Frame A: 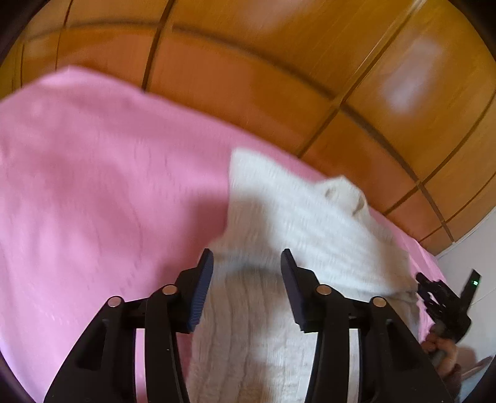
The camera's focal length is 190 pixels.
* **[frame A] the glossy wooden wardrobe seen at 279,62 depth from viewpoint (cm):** 27.7
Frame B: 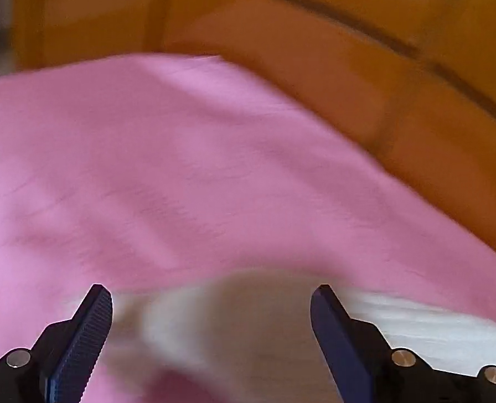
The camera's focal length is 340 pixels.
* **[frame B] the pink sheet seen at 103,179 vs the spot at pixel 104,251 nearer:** spot at pixel 104,251
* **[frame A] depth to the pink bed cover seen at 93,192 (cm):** 15.8
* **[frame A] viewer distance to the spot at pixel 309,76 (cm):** 28.7
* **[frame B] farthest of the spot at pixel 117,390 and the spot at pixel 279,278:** spot at pixel 279,278
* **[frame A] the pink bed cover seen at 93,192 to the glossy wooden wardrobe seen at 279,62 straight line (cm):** 35.9
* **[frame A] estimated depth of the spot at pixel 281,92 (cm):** 32.3
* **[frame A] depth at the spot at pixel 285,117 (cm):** 36.3
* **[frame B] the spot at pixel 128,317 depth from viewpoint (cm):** 20.5
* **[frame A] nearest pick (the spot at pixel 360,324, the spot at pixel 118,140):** spot at pixel 360,324
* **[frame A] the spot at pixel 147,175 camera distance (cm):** 20.7
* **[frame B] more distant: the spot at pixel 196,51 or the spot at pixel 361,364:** spot at pixel 196,51
